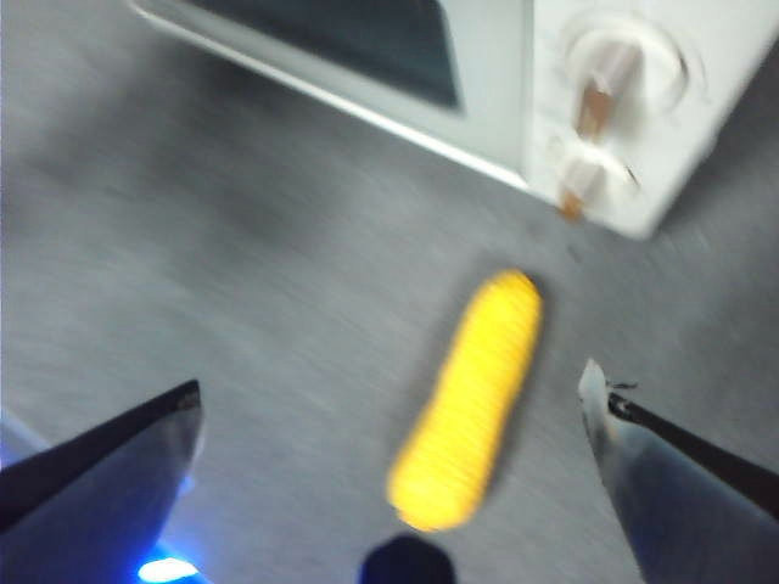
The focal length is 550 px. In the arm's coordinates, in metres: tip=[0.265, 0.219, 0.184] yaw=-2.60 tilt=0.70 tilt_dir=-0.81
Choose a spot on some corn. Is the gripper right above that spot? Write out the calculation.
Corn: pixel (469, 403)
Where the gripper would land: (450, 431)
Gap right in the picture ≈ 0.010 m
Gap up in the picture ≈ 0.013 m
Picture right, in the arm's axes = (cos(yaw), sin(yaw)) = (cos(-2.60), sin(-2.60)) = (-0.857, -0.516)
Picture up, in the arm's axes = (-sin(yaw), cos(yaw)) = (0.516, -0.857)
Move = gap right × picture right + gap up × picture up = 0.010 × (-0.857, -0.516) + 0.013 × (0.516, -0.857) = (-0.002, -0.016) m
Target = tip + move = (0.265, 0.219) + (-0.002, -0.016) = (0.263, 0.203) m
Distance to move = √((-0.002)² + (-0.016)²) = 0.016 m
Lined up (within 0.02 m)? 0.016 < 0.02, so yes
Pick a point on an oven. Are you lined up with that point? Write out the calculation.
Oven: pixel (584, 73)
Where the gripper would land: (450, 431)
Gap right in the picture ≈ 0.052 m
Gap up in the picture ≈ 0.091 m
Picture right, in the arm's axes = (cos(yaw), sin(yaw)) = (cos(-2.60), sin(-2.60)) = (-0.857, -0.516)
Picture up, in the arm's axes = (-sin(yaw), cos(yaw)) = (0.516, -0.857)
Move = gap right × picture right + gap up × picture up = 0.052 × (-0.857, -0.516) + 0.091 × (0.516, -0.857) = (0.002, -0.105) m
Target = tip + move = (0.265, 0.219) + (0.002, -0.105) = (0.267, 0.114) m
Distance to move = √(0.002² + (-0.105)²) = 0.105 m
Lined up (within 0.02 m)? 0.105 ≥ 0.02, so no
